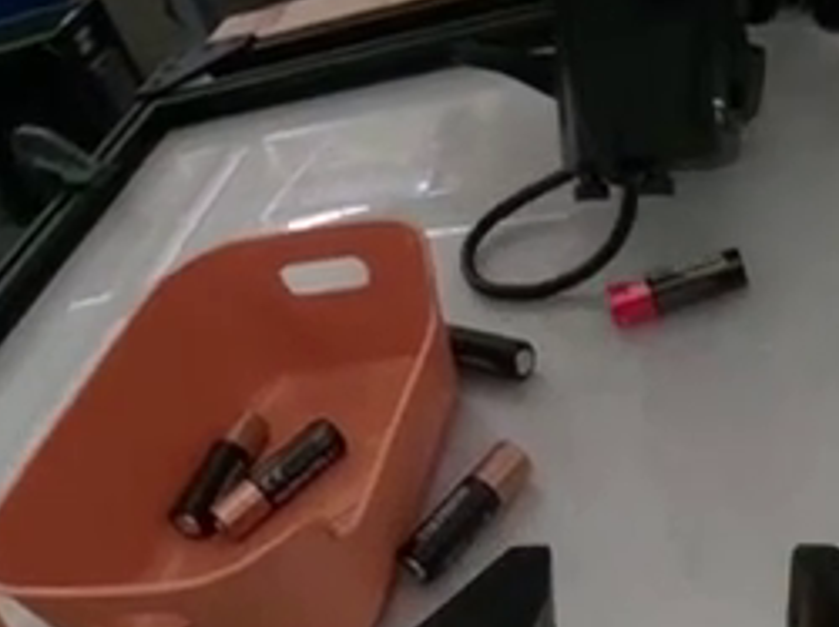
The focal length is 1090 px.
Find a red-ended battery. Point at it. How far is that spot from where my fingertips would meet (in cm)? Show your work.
Where the fingertips would meet: at (665, 597), depth ≈ 11.0 cm
Red-ended battery: at (679, 290), depth ≈ 38.1 cm
Ahead = object depth - fingertip depth = 38.1 - 11.0 = 27.1 cm
Right of the fingertips ≈ 3.0 cm
Down from the fingertips ≈ -6.0 cm
Straight-line distance = √(ahead² + right² + down²) = √(27.1² + 3.0² + (-6.0)²) = 27.9 cm
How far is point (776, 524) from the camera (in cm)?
30.1
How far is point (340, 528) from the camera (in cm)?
29.0
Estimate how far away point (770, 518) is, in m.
0.304
